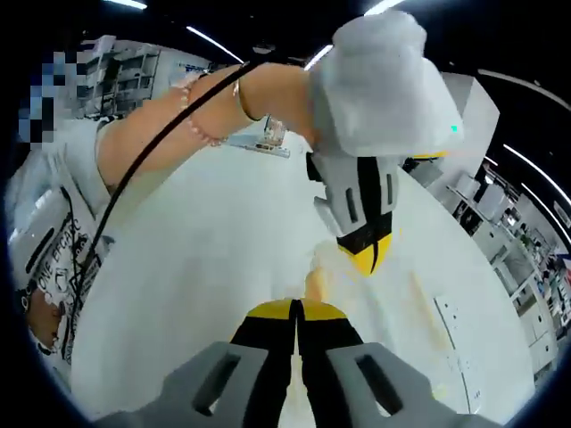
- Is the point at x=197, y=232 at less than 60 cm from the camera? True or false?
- True
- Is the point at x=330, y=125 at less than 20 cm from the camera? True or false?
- True
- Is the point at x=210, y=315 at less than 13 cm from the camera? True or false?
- False
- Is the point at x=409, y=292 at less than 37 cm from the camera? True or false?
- True
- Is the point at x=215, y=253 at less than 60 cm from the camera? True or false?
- True
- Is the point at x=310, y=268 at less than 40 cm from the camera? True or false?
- True
